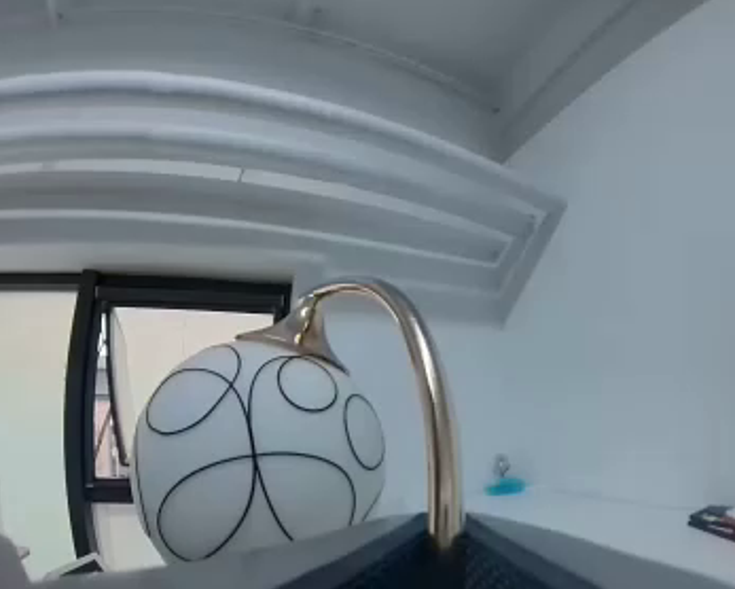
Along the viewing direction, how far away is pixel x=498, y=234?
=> 156.3cm
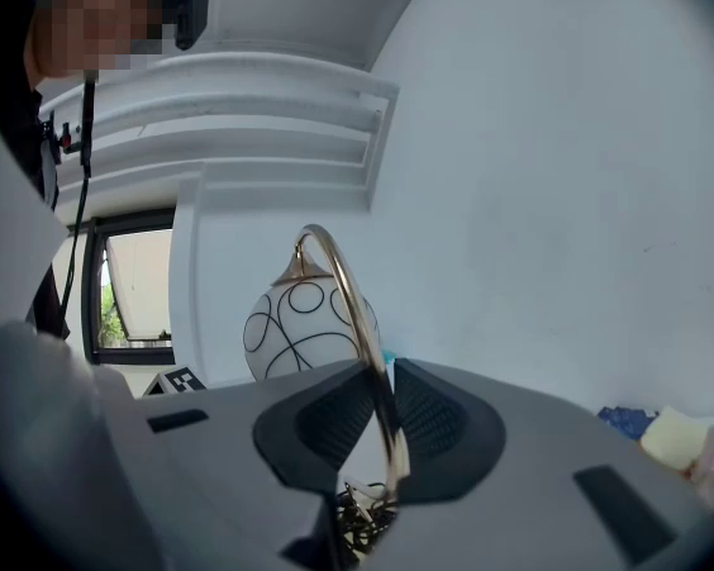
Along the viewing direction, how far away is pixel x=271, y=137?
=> 83.2cm
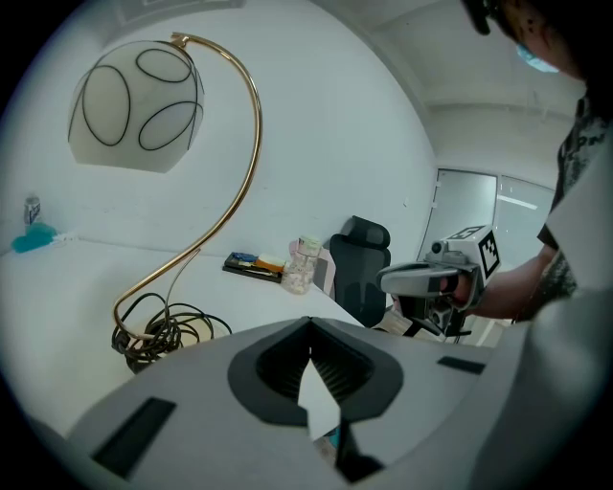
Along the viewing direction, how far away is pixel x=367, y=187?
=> 88.2cm
